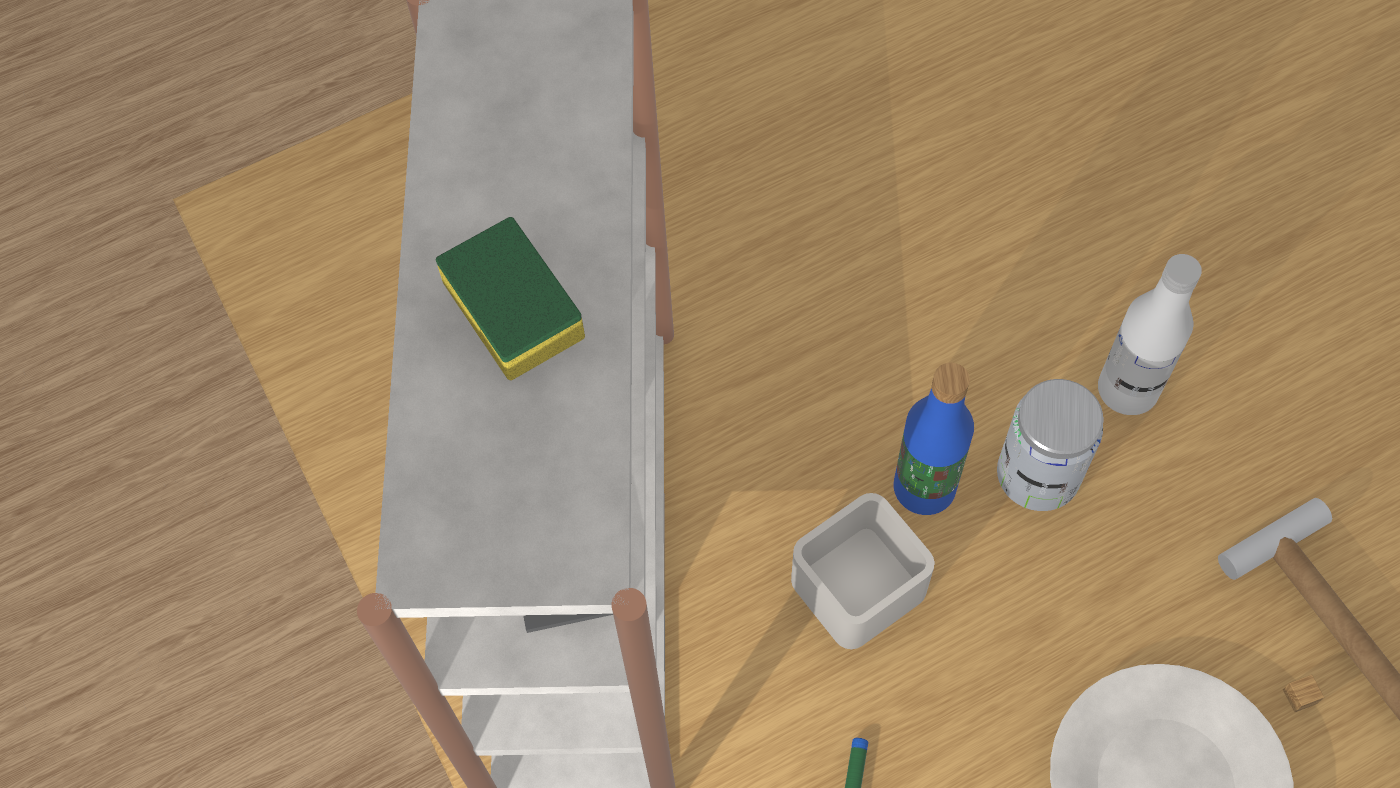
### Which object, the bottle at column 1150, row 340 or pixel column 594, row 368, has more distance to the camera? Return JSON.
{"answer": "bottle at column 1150, row 340"}

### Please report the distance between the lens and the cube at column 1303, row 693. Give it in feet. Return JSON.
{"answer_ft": 4.9}

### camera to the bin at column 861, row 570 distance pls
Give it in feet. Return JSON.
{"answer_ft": 5.2}

